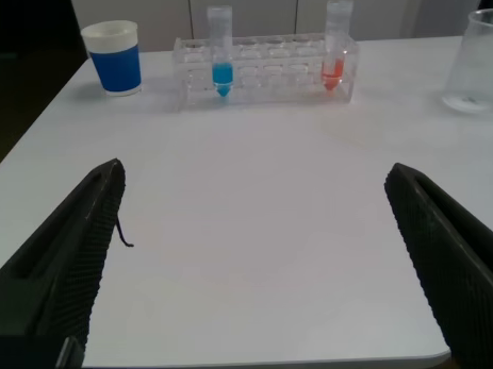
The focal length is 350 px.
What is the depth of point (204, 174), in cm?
36.4
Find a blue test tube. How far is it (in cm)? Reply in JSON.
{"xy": [218, 12], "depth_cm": 41.7}
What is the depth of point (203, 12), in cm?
127.2
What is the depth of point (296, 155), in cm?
38.3
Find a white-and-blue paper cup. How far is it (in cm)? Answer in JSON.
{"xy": [109, 36], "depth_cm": 45.4}
